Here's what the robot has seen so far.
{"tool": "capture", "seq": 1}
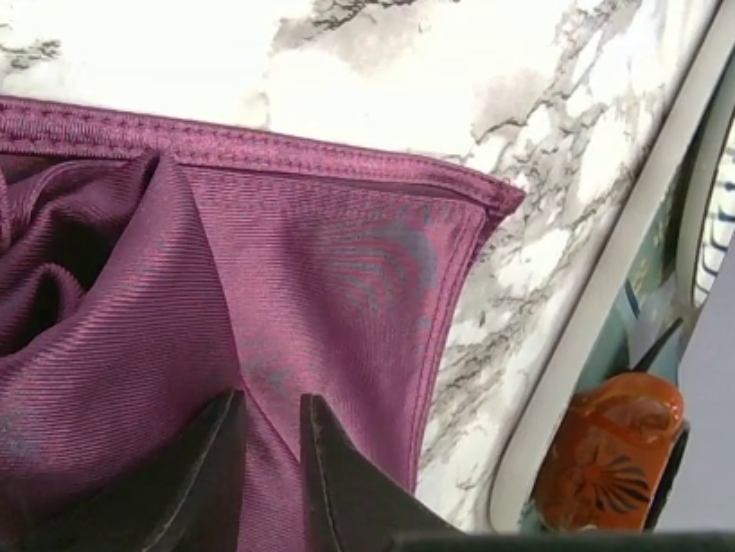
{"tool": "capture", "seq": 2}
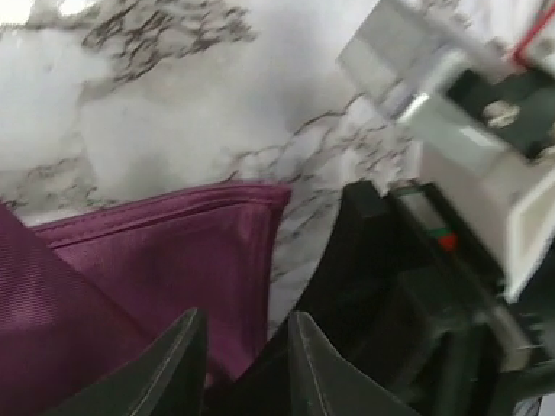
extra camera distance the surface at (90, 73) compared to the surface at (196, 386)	0.04 meters.
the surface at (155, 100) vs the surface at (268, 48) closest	The surface at (155, 100).
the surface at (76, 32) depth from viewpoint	0.16 meters.
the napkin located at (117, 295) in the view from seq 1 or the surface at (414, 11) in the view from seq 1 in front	The napkin located at (117, 295) in the view from seq 1.
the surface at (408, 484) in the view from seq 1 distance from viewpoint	0.24 meters.
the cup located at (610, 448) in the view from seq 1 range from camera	0.33 meters.
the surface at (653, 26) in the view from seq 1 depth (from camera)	0.35 meters.
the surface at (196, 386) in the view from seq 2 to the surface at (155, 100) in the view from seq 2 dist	0.10 meters.
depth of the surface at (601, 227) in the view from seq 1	0.37 meters.
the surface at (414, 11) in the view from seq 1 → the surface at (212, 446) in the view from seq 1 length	0.12 meters.
